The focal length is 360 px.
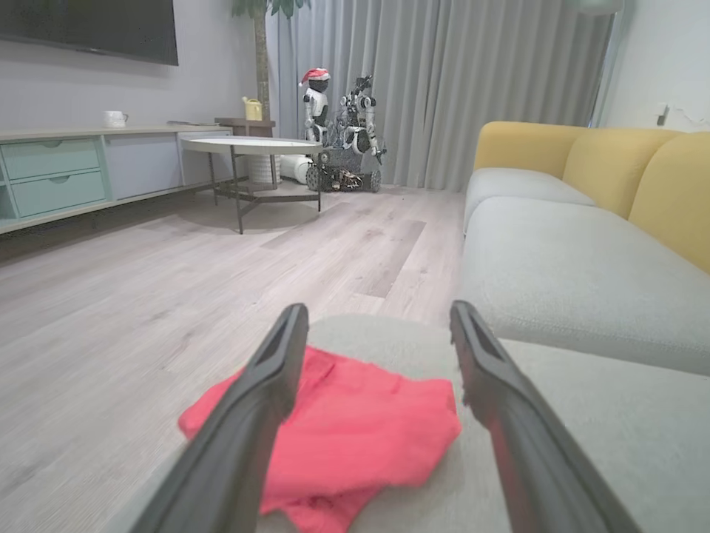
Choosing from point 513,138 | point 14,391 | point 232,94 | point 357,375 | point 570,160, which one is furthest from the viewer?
point 232,94

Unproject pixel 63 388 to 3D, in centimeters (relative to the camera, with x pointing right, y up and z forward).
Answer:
(-69.9, -29.2, 86.8)

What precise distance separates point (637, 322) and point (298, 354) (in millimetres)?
666

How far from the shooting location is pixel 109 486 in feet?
2.10

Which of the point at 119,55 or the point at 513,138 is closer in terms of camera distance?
the point at 119,55

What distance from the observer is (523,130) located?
258.9 centimetres

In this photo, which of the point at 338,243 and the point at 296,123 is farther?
the point at 296,123

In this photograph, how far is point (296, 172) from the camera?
3.51 meters

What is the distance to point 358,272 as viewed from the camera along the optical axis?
1614mm

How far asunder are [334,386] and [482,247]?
0.75 meters

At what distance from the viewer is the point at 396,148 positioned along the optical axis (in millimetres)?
3769

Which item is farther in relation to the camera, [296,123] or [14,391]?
[296,123]

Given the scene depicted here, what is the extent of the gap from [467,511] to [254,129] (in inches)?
119.48

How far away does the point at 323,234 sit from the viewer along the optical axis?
6.879 feet

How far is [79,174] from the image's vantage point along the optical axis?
174.7 centimetres

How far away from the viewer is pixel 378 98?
12.015 ft

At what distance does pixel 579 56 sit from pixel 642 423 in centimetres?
374.4

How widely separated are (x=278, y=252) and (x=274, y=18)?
2981mm

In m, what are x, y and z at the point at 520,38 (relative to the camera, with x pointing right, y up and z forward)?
(1.451, 2.001, 3.113)

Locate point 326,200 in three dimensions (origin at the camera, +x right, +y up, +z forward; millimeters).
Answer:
(-222, 524, 2946)

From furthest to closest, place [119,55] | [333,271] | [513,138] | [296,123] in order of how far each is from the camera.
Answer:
[296,123] > [513,138] > [119,55] > [333,271]

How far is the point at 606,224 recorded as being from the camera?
1112mm

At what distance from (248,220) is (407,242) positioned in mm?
991
